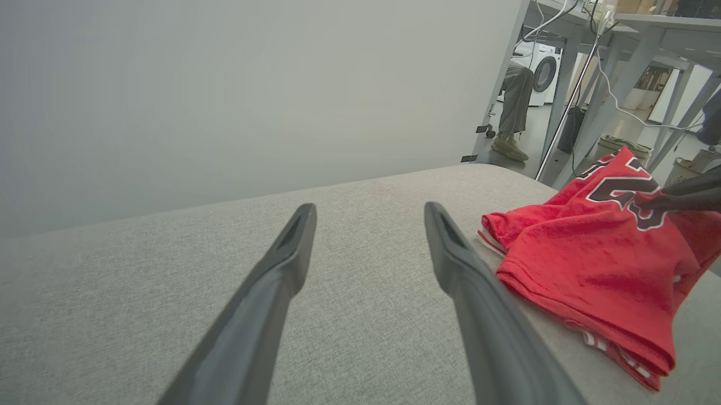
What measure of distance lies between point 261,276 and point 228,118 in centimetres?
52.1

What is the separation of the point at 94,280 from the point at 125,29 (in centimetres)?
38.1

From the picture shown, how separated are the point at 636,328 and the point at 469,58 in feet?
2.09

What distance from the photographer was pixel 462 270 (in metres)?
0.08

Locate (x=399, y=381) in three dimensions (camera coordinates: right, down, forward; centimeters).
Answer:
(2.7, 12.9, 18.5)

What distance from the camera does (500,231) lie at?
12.46 inches

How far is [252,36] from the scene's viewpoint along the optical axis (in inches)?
18.31

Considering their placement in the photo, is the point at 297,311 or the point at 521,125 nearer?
the point at 297,311

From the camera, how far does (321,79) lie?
55.0cm

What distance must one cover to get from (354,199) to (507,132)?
1.80 meters

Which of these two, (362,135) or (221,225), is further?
(362,135)

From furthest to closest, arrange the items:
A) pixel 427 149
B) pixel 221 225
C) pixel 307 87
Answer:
pixel 427 149
pixel 307 87
pixel 221 225

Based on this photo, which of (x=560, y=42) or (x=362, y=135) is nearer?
(x=362, y=135)

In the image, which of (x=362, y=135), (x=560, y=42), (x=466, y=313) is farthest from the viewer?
(x=560, y=42)

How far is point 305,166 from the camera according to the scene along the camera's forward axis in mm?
627

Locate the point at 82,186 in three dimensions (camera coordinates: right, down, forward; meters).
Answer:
(-0.493, -0.012, 0.470)

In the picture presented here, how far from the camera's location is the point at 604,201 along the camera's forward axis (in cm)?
29.2

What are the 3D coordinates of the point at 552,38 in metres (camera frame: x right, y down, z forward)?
(0.828, -0.664, 1.139)

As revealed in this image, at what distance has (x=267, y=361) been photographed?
6.3 centimetres

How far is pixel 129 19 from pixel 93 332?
0.44m

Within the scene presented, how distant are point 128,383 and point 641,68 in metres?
1.39

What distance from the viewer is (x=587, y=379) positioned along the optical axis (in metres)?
0.20

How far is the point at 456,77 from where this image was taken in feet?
2.23
